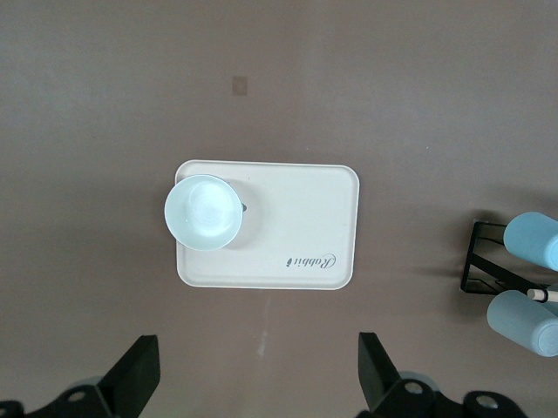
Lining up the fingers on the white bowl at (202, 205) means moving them 12.0 cm to the left and 4.0 cm up.
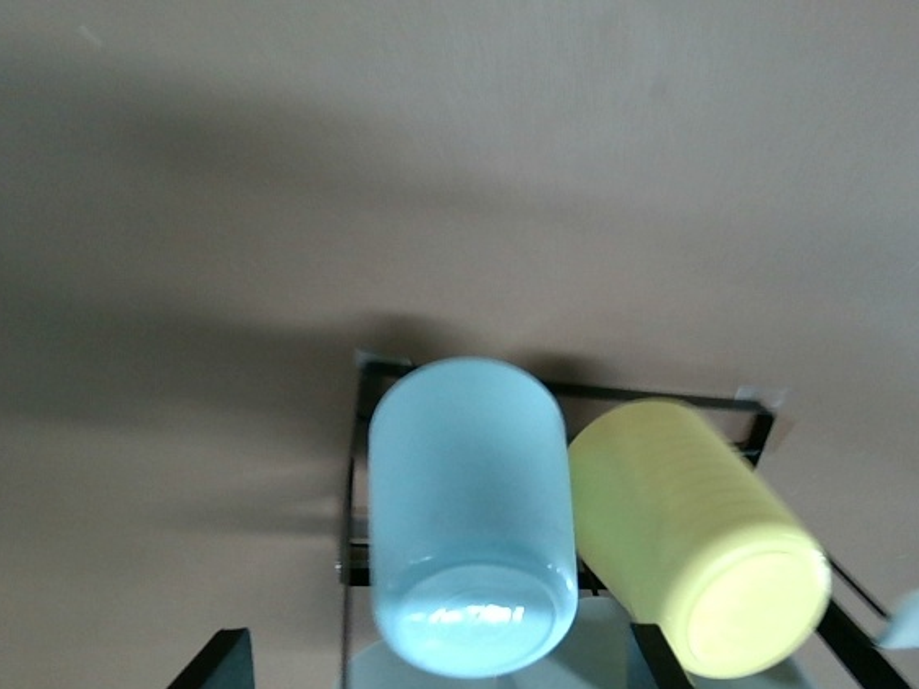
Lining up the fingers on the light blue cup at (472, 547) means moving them 0.7 cm to the right and 2.0 cm up.
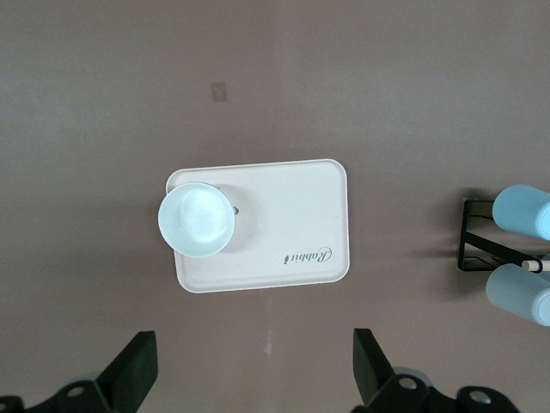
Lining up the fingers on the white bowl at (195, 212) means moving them 12.8 cm to the left and 2.3 cm up.
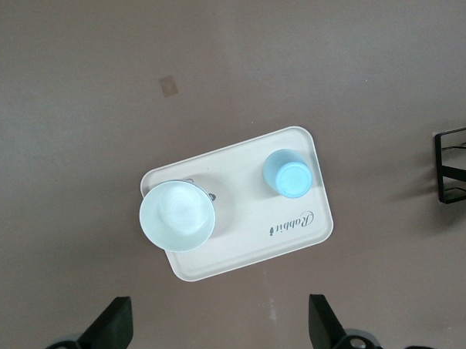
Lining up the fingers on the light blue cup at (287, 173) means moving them 7.7 cm to the right and 5.9 cm up.
